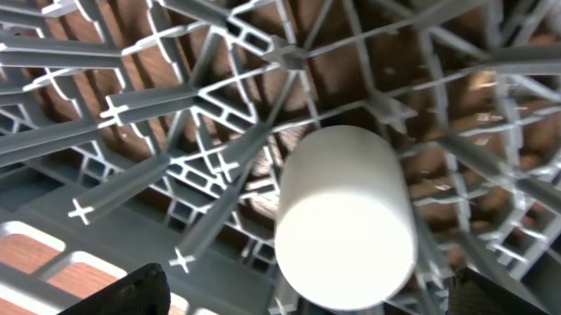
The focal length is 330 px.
**Question:** How long is the small white cup, measured along its longest visible side?
**Answer:** about 92 mm

**Question:** Looking at the picture, what's the actual width of the small white cup?
**Answer:** about 55 mm

